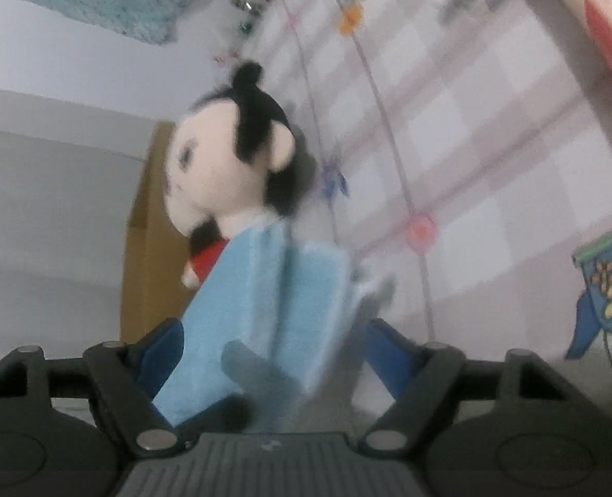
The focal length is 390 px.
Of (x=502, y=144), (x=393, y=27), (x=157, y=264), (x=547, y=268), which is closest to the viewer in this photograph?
(x=547, y=268)

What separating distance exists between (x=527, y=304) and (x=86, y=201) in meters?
1.667

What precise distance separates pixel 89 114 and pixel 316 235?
1502mm

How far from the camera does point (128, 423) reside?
0.060m

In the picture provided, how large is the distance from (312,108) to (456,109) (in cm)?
17.7

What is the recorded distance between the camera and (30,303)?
3.840 ft

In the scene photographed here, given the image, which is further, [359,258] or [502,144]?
[359,258]

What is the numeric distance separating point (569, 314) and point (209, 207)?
26.0cm

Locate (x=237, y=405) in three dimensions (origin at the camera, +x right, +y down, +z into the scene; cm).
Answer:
(-2.9, 6.9, 15.9)

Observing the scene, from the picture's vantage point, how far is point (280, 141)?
299 millimetres

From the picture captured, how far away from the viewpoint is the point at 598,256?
125mm

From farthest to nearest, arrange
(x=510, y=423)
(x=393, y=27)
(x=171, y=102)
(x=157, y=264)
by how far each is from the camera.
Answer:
(x=171, y=102), (x=157, y=264), (x=393, y=27), (x=510, y=423)

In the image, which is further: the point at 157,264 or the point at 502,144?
the point at 157,264

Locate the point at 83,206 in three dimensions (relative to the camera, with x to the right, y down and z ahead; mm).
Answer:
(-922, -171, 1437)

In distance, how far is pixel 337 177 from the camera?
306 millimetres

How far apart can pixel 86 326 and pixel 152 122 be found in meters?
0.877

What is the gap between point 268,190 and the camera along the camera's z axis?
0.319 metres

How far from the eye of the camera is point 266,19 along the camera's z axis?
48.4 centimetres

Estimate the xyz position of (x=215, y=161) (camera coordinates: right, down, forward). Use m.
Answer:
(-0.070, -0.068, 0.294)

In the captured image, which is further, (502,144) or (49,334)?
(49,334)

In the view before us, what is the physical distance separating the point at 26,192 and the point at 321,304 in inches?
64.63

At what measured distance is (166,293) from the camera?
394mm

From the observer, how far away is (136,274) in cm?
67.4
